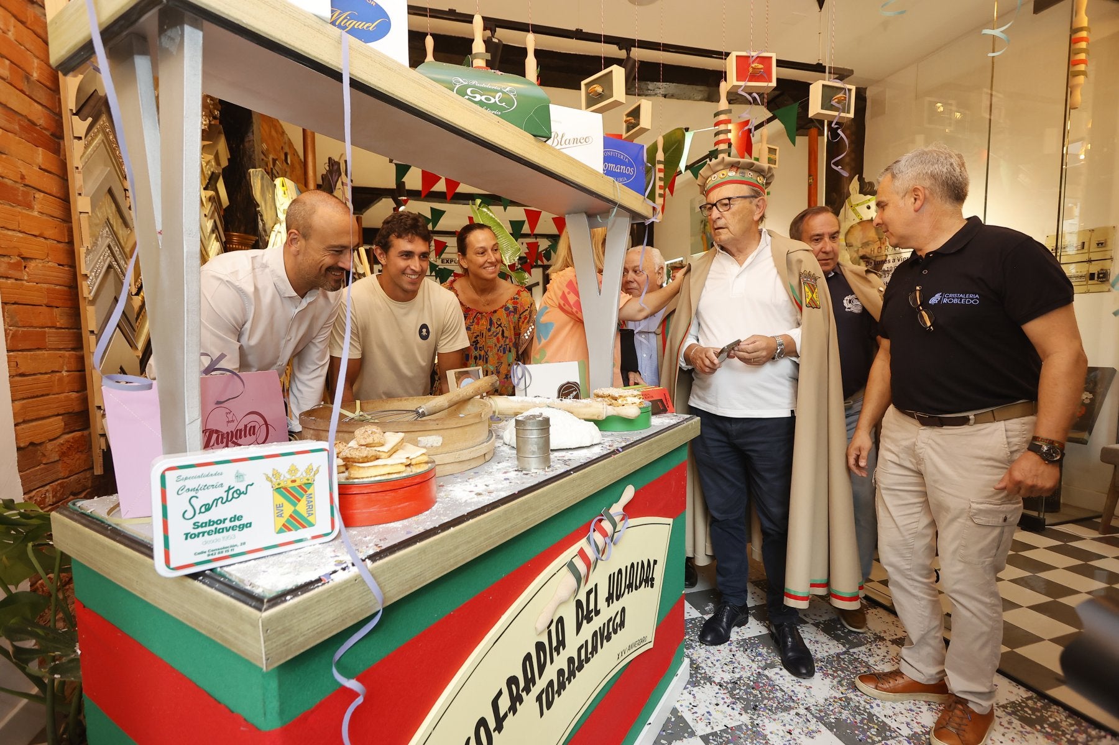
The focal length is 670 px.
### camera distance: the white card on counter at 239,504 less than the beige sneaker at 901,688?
yes

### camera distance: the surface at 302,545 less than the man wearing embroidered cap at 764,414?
yes

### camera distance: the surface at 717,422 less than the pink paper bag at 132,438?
no

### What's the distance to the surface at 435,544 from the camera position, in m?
approx. 1.026 meters

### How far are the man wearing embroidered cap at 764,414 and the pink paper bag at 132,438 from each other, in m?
approx. 1.923 meters

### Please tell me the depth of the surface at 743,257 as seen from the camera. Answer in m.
approx. 2.445 meters

